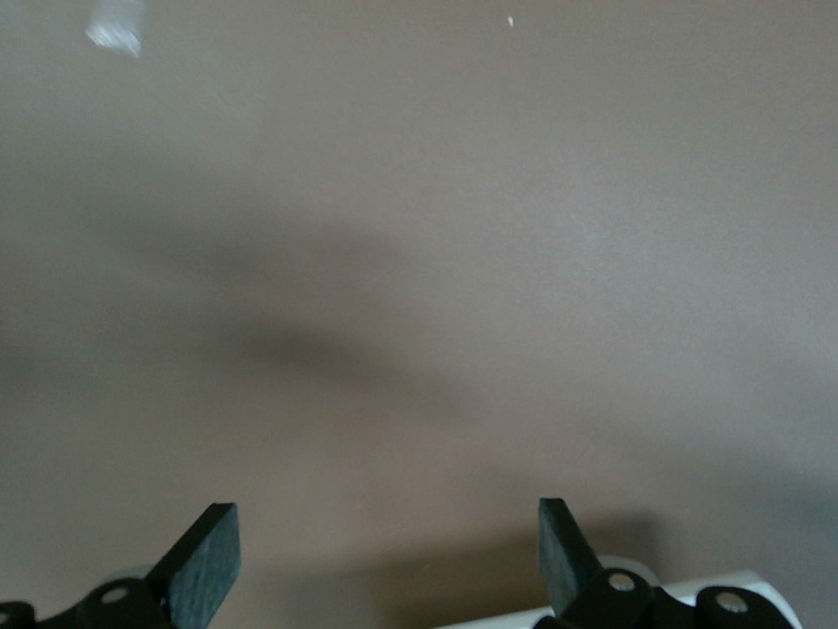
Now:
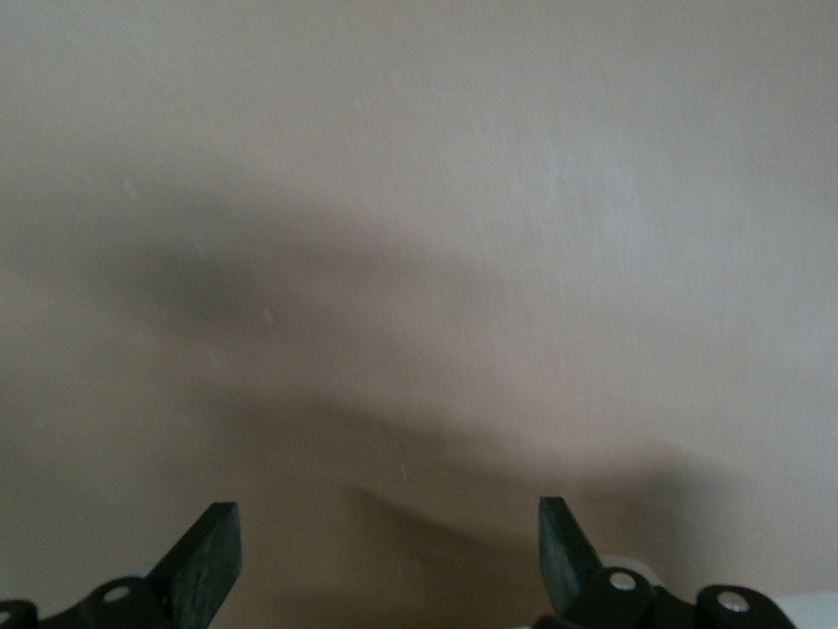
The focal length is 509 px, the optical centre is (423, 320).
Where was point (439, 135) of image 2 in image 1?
[519, 481]
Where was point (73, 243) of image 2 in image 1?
[322, 535]
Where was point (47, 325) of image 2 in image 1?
[304, 576]
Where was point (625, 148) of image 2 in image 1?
[616, 483]
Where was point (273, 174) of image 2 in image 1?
[431, 501]
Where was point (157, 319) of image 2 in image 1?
[365, 572]
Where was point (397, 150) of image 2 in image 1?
[497, 488]
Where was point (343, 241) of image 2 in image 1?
[467, 532]
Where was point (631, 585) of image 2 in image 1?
on the gripper
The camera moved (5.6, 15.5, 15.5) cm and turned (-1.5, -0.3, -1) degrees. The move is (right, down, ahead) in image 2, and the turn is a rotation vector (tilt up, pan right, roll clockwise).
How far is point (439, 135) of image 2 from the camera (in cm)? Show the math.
In image 1: (519, 481)
Lens distortion: small
Without the rotation = (519, 481) rotated by (1.5, 0.3, 1) degrees = (518, 468)
Shift in y = 468 - 135 = 333 px
Pixels from centre = 468 - 320 = 148 px
Depth = (focal length · move down - pixels from centre · move ahead) / shift = (509 · 15.5 - 148 · 15.5) / 333 = (7889.5 - 2294) / 333 = 5595.5 / 333 = 16.8 cm
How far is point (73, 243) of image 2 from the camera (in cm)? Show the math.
In image 1: (322, 535)
Lens distortion: small
Without the rotation = (322, 535) rotated by (1.5, 0.3, 1) degrees = (322, 518)
Shift in y = 518 - 243 = 275 px
Pixels from centre = 518 - 320 = 198 px
Depth = (focal length · move down - pixels from centre · move ahead) / shift = (509 · 15.5 - 198 · 15.5) / 275 = (7889.5 - 3069) / 275 = 4820.5 / 275 = 17.5 cm
